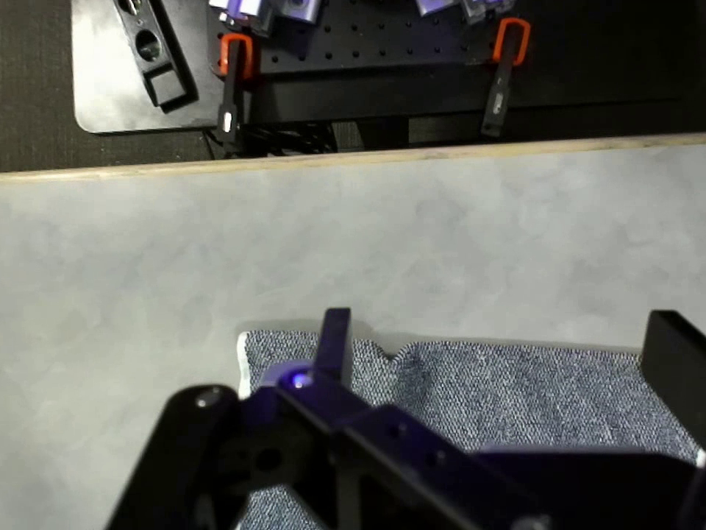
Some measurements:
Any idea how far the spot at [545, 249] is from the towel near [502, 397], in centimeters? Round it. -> About 14cm.
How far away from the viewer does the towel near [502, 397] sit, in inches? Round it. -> About 18in.
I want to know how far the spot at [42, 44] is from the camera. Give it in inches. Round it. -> The depth is 54in.
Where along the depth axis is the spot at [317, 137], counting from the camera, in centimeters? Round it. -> That's 58cm.
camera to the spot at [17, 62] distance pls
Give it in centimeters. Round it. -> Maybe 138cm.
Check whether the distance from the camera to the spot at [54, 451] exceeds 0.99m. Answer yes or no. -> No
